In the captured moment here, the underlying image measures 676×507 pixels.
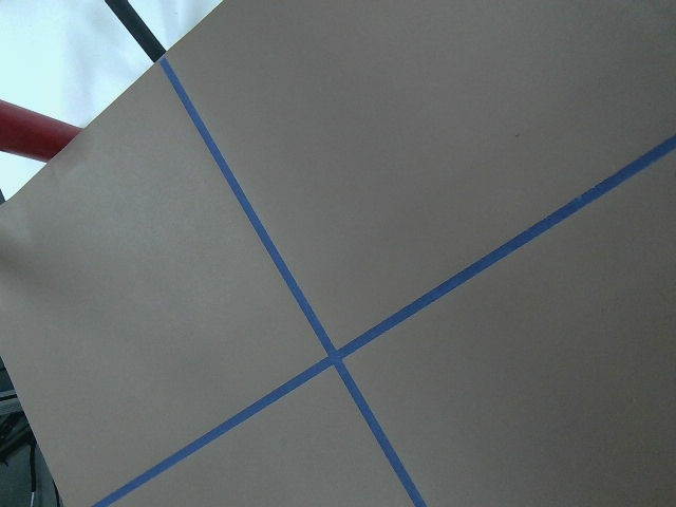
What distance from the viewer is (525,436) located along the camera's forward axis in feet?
1.41

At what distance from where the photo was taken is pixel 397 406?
0.47 m

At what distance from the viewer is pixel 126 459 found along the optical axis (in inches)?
22.37

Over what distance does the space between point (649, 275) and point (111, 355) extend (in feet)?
1.85

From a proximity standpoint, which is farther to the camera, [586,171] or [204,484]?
[204,484]

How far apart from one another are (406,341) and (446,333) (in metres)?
0.04

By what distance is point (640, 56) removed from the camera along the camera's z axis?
0.41 m

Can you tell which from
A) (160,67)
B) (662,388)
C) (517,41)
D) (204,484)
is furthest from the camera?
(160,67)

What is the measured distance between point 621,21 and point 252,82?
357 millimetres

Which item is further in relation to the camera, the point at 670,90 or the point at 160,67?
the point at 160,67

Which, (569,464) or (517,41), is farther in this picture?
(517,41)

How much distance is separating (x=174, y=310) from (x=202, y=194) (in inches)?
5.27

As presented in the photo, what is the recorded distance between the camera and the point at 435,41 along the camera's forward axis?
0.47 metres

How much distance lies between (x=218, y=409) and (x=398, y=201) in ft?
0.97

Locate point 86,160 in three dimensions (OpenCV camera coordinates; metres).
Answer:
(-0.313, -0.120, 0.610)

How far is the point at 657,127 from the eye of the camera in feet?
1.34

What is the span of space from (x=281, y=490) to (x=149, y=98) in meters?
0.47

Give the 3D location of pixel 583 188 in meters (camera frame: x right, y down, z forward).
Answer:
(0.212, -0.059, 0.425)

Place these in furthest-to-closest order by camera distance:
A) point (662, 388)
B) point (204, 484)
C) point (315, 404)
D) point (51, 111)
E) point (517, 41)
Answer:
point (51, 111), point (204, 484), point (315, 404), point (517, 41), point (662, 388)

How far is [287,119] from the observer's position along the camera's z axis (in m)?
0.52

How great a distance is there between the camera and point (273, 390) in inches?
20.15

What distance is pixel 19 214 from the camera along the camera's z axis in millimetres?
642

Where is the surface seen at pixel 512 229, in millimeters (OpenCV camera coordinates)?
(157, -24, 443)
